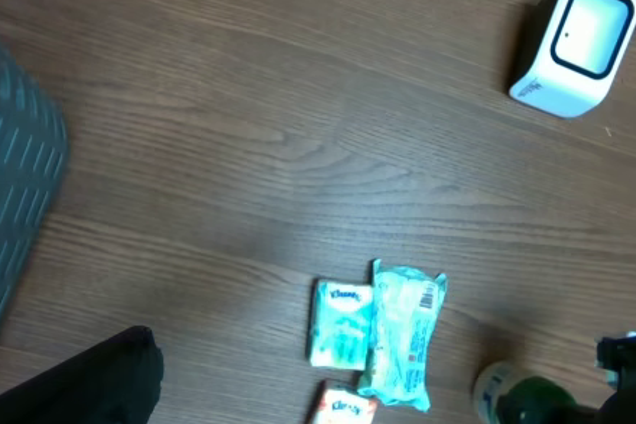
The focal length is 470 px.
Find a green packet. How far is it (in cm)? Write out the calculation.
Location: (409, 294)
Opposite edges: (391, 404), (411, 268)
Size in the image = sqrt((411 - 391)^2 + (404 - 268)^2) = 137 px
Real size ≈ 12.4 cm
Depth = focal length * real size / size in the image = 470 * 12.4 / 137 = 42.5 cm
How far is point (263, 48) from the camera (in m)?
0.452
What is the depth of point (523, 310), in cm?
49.7
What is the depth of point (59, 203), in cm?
39.5
